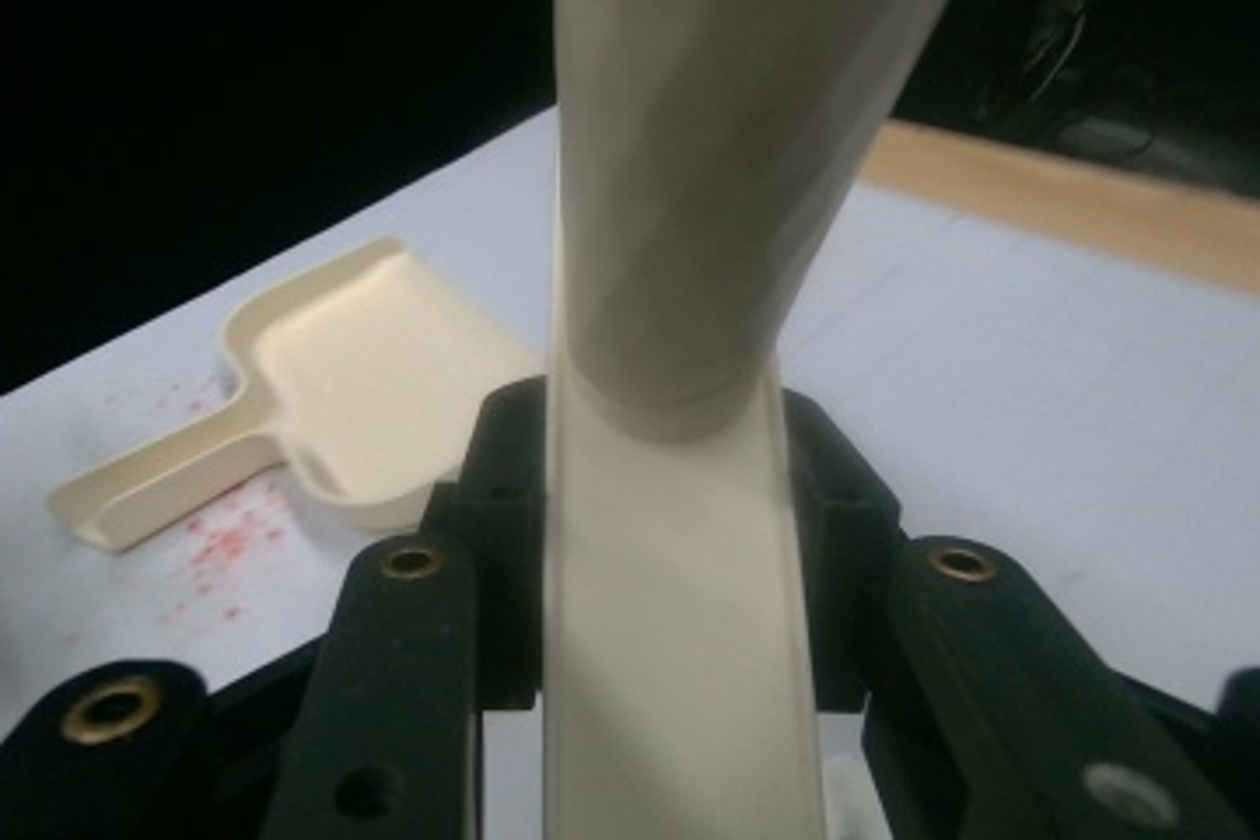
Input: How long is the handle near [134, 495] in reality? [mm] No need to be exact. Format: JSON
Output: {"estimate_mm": 81}
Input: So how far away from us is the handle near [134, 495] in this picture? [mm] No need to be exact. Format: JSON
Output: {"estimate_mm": 268}
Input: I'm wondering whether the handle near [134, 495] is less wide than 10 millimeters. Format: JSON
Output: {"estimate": false}
